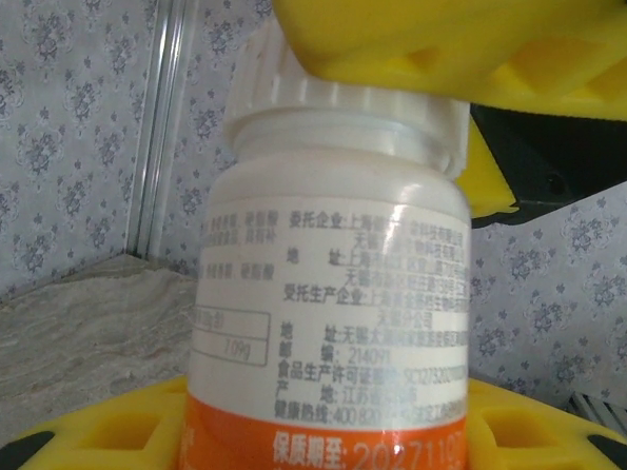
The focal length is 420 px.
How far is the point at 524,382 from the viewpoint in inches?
24.82

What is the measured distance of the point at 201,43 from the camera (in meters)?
0.627

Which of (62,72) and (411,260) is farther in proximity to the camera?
(62,72)

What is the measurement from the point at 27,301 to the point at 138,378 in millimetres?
185

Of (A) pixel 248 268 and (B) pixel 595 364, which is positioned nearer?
(A) pixel 248 268

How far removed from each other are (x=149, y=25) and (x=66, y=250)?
343 millimetres

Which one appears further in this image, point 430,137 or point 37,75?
point 37,75

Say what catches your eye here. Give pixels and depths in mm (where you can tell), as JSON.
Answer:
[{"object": "orange band", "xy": [316, 457]}, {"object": "label", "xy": [337, 331], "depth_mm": 52}]

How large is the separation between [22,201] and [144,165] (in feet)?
0.701

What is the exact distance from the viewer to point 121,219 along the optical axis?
2.206ft

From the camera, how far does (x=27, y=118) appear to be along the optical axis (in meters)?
0.454

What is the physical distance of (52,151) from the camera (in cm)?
49.8

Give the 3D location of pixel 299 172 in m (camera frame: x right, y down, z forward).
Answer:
(-0.002, -0.008, 0.055)

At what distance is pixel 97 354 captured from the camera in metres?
0.425

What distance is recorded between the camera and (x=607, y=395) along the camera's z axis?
1.989 ft

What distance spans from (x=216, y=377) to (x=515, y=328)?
653 mm

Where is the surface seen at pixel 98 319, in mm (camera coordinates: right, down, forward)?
(-253, 100, 481)

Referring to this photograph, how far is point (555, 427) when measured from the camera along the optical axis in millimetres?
66
